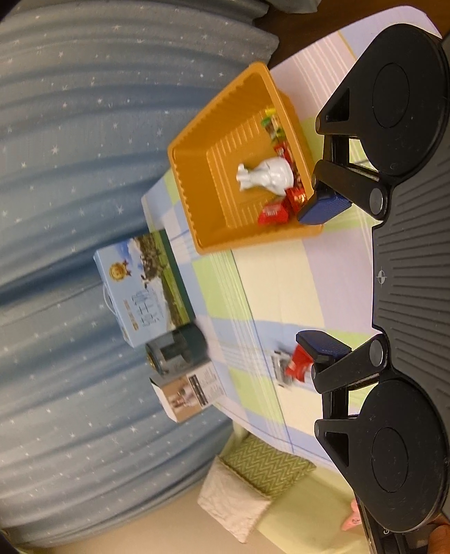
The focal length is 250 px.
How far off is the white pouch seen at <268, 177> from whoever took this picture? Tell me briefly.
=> Its depth is about 31.8 centimeters.
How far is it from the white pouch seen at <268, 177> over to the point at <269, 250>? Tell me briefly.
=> Roughly 13.3 centimeters.
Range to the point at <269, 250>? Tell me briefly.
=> Maybe 41.9 centimeters.
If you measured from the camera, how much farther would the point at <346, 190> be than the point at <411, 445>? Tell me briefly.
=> 3.4 centimeters farther.
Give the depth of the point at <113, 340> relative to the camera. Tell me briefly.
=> Roughly 88.4 centimeters.
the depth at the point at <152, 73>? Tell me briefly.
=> Somewhere near 72.8 centimeters.
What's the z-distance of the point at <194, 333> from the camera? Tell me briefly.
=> It's roughly 72.2 centimeters from the lens.
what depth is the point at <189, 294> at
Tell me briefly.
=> Depth: 70.9 centimeters.
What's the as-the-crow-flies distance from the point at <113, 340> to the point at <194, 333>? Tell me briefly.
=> Around 39.7 centimeters.
